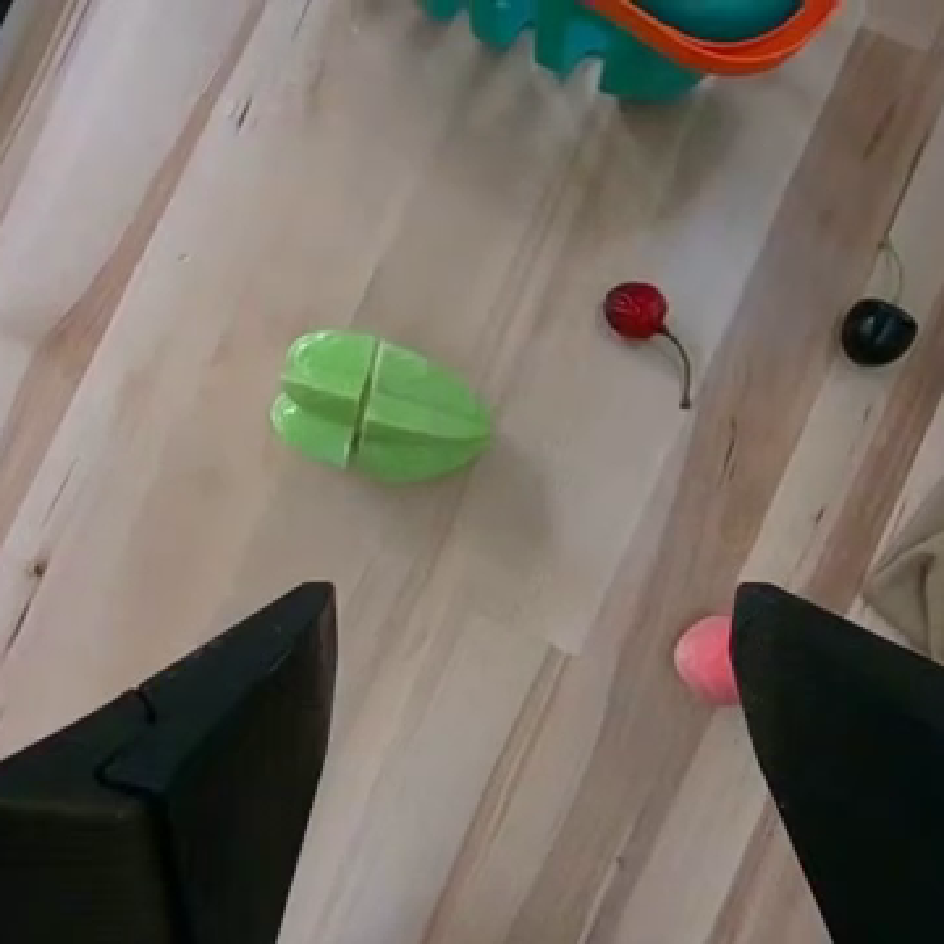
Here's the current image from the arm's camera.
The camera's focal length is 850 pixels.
To crop away whatever lies beyond the dark cherry near (879, 329), on the side opposite the red cherry near (635, 302), which edge of the image would you trim, right or left? -> Right.
Suppose the red cherry near (635, 302) is dragged straight away from the dark cherry near (879, 329). Which way does it move in the camera's view, left or right? -> Left.
